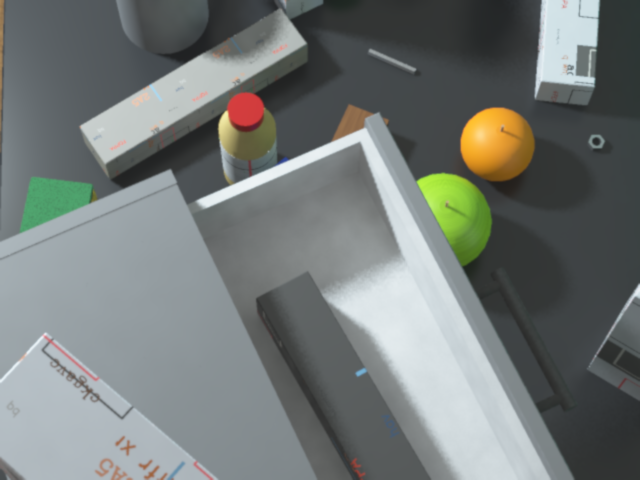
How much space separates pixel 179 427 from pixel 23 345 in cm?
12.2

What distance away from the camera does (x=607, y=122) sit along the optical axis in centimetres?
141.7

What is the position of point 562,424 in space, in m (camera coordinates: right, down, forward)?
(0.206, 0.157, 1.321)

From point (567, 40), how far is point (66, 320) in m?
0.572

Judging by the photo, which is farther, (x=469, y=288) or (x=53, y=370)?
(x=469, y=288)

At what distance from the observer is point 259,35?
140.3 centimetres

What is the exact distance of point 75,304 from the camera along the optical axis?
1.065m

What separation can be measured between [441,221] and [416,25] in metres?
0.236

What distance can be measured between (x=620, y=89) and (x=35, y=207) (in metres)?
0.541

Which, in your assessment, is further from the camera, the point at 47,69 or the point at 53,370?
the point at 47,69

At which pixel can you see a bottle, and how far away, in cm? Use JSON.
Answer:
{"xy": [247, 138], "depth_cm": 129.5}

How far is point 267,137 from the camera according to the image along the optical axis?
130.5 cm

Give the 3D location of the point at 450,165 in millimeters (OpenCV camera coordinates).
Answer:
(118, -67, 1401)

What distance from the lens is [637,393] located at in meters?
1.315

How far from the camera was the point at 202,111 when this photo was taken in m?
1.388

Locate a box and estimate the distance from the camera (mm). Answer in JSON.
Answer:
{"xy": [194, 93], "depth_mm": 1383}

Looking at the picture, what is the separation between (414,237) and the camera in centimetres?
111.3

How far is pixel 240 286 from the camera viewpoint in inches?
45.67

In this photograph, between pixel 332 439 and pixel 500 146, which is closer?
pixel 332 439
